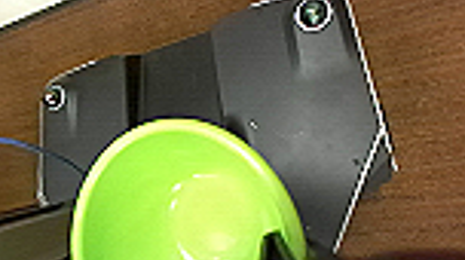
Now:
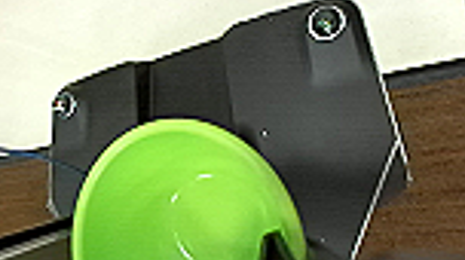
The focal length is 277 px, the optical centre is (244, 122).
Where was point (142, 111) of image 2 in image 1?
[132, 102]
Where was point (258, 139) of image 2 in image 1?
[246, 129]
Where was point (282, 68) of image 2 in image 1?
[270, 59]
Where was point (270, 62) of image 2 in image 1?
[258, 53]
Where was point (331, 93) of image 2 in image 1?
[318, 83]
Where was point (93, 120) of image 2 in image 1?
[83, 113]
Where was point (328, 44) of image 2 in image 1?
[316, 35]
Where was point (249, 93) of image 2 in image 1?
[238, 84]
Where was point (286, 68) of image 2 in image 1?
[273, 59]
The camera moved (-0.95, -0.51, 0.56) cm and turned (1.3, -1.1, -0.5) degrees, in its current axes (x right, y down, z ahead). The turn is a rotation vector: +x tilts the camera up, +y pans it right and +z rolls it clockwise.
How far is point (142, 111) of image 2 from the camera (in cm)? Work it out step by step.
Same point in image 1: (132, 102)
Lens distortion: small
Corrected for the turn = (132, 102) rotated by (-1.3, 1.1, 0.5) degrees = (138, 107)
Shift in x = 138 − 142 = -4 px, too small to triangulate
Estimated depth ≈ 54.1 cm
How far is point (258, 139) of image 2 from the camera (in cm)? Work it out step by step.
Same point in image 1: (246, 129)
Lens distortion: small
Corrected for the turn = (246, 129) rotated by (-1.3, 1.1, 0.5) degrees = (251, 135)
Shift in x = 251 − 258 = -7 px, too small to triangulate
Estimated depth ≈ 42.7 cm
